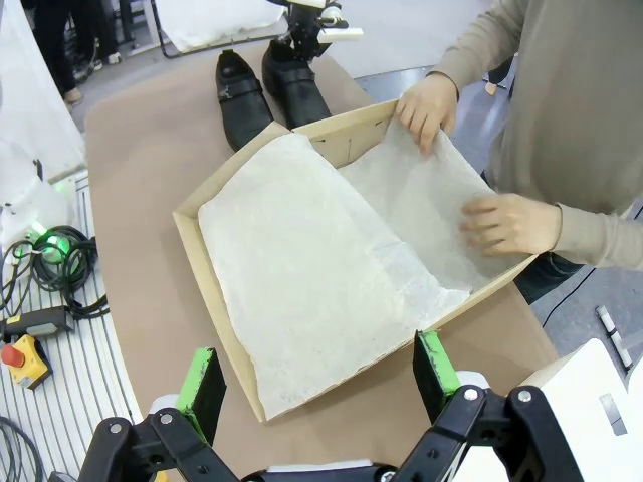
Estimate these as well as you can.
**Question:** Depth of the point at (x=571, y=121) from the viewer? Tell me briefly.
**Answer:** Estimated at 41.9cm.

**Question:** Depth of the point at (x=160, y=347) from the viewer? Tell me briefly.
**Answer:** Estimated at 46.4cm.

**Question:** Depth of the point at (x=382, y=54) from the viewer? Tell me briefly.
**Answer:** Estimated at 237.1cm.

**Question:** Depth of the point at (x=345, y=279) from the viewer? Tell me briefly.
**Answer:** Estimated at 41.7cm.

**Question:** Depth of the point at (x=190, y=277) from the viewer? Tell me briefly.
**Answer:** Estimated at 51.8cm.

